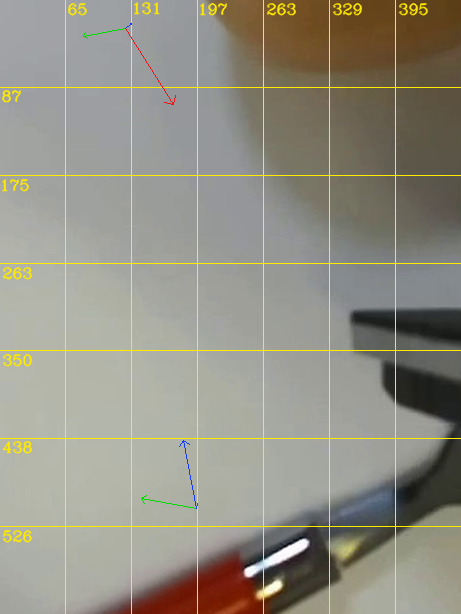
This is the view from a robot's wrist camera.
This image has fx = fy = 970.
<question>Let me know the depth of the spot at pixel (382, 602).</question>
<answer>~7.7 in</answer>
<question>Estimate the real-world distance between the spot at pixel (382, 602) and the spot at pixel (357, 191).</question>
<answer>~3.2 in</answer>
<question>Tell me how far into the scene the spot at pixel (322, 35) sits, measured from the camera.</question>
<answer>~6.0 in</answer>
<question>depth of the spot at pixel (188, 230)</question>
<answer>~7.3 in</answer>
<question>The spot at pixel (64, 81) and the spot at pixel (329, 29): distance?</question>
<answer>~2.1 in</answer>
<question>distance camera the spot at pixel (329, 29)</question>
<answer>~6.0 in</answer>
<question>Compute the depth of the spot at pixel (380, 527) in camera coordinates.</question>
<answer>~7.4 in</answer>
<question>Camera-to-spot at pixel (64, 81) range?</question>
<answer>~7.1 in</answer>
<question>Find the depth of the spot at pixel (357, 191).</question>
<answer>~7.3 in</answer>
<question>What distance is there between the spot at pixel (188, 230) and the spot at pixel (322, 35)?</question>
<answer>~1.9 in</answer>
